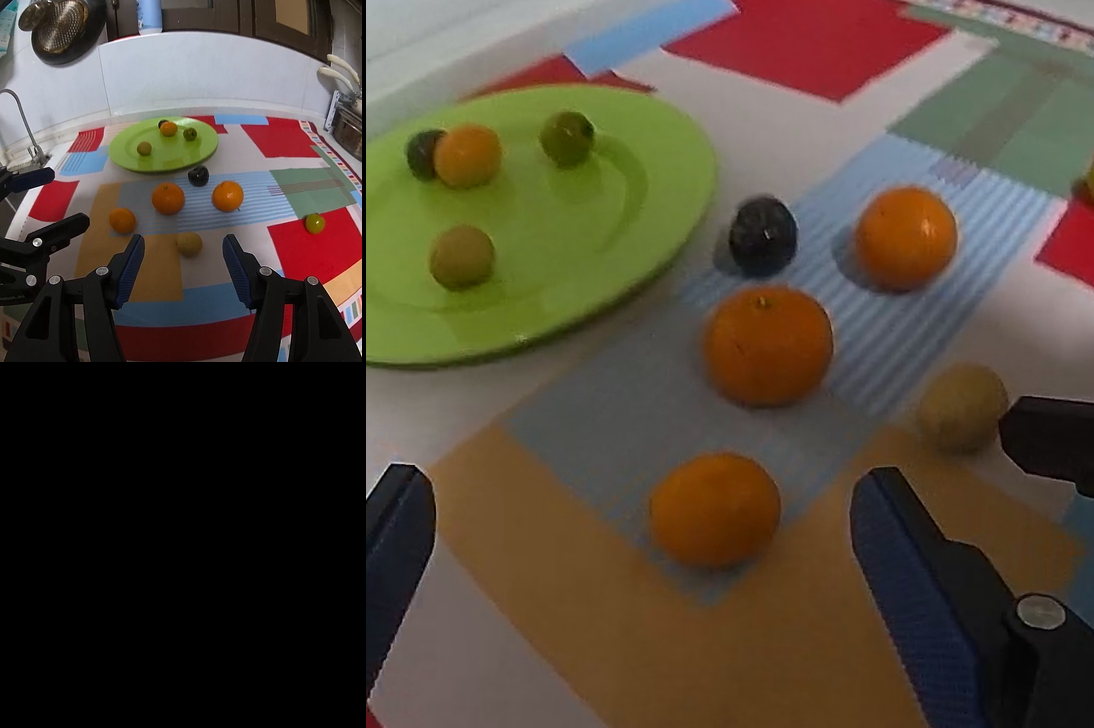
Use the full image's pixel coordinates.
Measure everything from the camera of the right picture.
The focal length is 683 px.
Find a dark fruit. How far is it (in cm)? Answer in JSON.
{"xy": [762, 233], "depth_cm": 25.6}
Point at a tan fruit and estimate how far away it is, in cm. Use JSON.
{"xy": [962, 407], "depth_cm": 18.5}
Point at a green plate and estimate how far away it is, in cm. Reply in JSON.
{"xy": [651, 200], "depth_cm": 30.1}
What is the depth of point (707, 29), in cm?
47.9
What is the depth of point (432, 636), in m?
0.17
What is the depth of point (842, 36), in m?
0.45
